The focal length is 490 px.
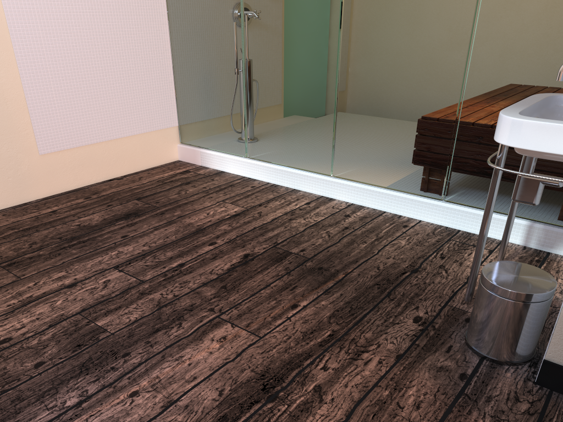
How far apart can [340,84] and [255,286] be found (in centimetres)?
131

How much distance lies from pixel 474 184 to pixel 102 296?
181cm

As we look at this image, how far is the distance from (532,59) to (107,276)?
2045 millimetres

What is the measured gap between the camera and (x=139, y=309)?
73.0 inches

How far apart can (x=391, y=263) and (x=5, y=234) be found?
75.6 inches

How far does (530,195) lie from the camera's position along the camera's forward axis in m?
1.74

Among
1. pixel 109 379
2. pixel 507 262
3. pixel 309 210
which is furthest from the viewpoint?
pixel 309 210

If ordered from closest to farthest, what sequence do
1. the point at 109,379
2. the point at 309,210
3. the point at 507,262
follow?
the point at 109,379 < the point at 507,262 < the point at 309,210

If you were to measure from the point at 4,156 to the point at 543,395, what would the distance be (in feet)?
9.16

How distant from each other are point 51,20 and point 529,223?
9.00 ft

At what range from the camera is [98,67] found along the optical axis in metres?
3.01

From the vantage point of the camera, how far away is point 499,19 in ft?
6.95

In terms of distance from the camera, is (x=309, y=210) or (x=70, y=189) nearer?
(x=309, y=210)

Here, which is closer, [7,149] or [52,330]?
[52,330]

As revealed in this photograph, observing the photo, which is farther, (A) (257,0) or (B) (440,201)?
(A) (257,0)

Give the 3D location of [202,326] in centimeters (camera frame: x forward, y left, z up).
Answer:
(176, 29, -35)

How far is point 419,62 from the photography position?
239 cm

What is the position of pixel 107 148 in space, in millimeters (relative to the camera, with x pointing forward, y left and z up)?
(3214, 1148, 540)

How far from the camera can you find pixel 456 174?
2467 mm

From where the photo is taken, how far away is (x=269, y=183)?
322cm

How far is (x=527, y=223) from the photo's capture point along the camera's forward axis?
7.62 ft

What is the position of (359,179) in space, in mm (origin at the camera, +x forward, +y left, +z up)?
(2834, -453, 297)

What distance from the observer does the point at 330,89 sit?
2.74m
